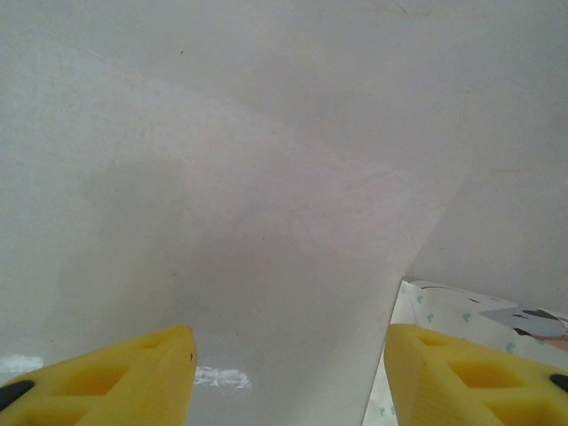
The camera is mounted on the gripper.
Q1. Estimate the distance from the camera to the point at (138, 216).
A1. 11.7 cm

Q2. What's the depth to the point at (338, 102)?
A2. 14.4 cm

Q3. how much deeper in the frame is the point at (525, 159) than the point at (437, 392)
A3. 12.6 cm

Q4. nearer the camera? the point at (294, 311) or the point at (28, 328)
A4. the point at (28, 328)

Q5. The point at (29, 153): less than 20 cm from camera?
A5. yes

